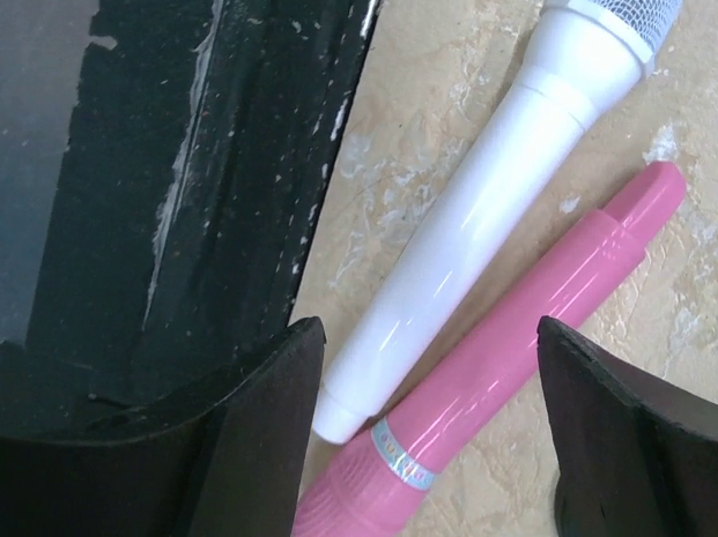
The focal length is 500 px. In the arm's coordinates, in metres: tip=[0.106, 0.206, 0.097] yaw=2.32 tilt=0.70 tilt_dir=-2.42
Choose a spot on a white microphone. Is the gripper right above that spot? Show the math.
White microphone: at (606, 20)
Going straight down, the gripper lands at: (425, 313)
Error right in the image ~ 0.063 m
Error up in the image ~ 0.108 m
Image right, in the arm's axes = (cos(yaw), sin(yaw)) = (cos(2.32), sin(2.32)) = (-0.681, 0.732)
Image up, in the arm's axes = (-sin(yaw), cos(yaw)) = (-0.732, -0.681)
Move = error right * image right + error up * image up = 0.063 * (-0.681, 0.732) + 0.108 * (-0.732, -0.681) = (-0.122, -0.027) m
Goal = tip + move = (0.106, 0.206) + (-0.122, -0.027) = (-0.016, 0.179) m
Length of the move = sqrt((-0.122)**2 + (-0.027)**2) = 0.125 m
Lined up (within 0.02 m)? 0.125 >= 0.02, so no
